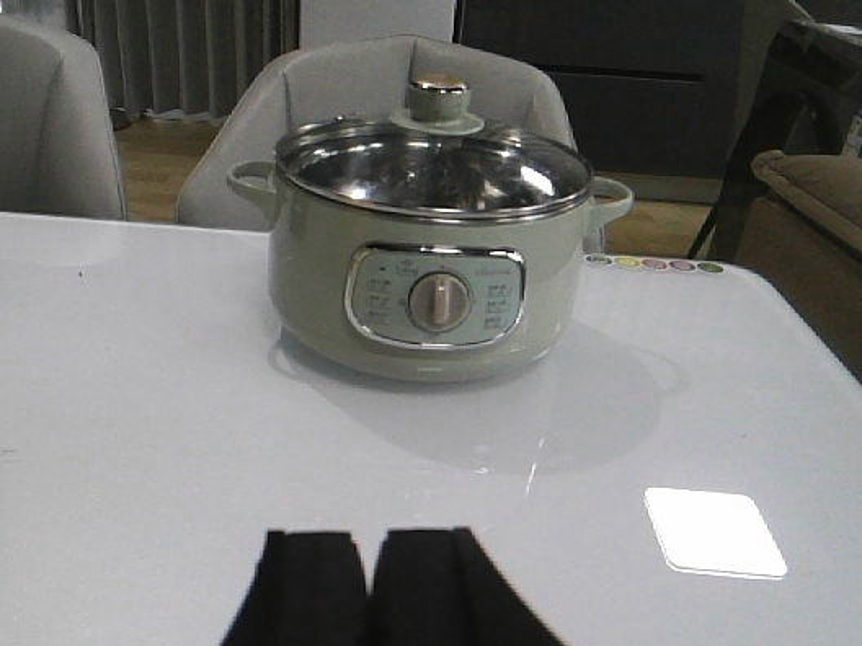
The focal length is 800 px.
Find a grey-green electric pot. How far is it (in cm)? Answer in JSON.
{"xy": [433, 224], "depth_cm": 50.6}
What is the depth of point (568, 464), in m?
0.521
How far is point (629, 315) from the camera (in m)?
0.713
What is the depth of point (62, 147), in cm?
88.9
